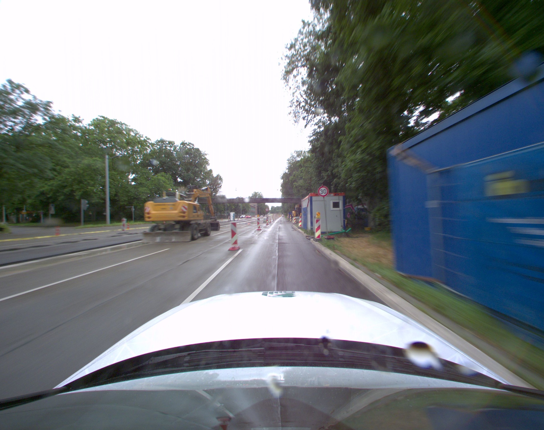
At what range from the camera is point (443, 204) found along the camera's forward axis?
316cm

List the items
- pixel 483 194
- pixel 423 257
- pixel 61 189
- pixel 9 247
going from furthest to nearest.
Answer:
1. pixel 61 189
2. pixel 9 247
3. pixel 423 257
4. pixel 483 194

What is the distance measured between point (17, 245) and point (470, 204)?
59.6 ft

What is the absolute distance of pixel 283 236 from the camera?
47.5ft

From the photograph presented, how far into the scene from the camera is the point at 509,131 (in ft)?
7.30

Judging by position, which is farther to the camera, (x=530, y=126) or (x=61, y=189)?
(x=61, y=189)

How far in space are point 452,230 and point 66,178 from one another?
50.5m

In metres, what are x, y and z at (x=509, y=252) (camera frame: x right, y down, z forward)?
(2.55, 0.41, 2.22)

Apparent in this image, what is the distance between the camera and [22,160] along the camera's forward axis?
754 inches

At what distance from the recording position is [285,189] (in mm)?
65448

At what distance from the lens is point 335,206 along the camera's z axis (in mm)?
14321

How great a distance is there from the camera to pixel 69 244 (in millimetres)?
11345

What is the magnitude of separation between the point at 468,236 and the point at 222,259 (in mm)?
6320

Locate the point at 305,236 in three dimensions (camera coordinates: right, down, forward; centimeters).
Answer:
(199, 155, 1379)

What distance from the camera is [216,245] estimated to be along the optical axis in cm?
1027

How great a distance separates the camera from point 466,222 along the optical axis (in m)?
2.72

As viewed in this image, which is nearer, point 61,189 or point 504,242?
point 504,242

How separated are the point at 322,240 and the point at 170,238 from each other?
8.60 metres

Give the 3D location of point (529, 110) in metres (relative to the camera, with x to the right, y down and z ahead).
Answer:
(2.55, -1.02, 2.04)

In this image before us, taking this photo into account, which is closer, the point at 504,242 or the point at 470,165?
the point at 504,242

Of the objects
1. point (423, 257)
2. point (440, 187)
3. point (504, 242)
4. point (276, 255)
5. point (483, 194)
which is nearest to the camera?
point (504, 242)

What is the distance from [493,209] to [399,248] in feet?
7.05

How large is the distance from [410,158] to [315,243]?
7032mm
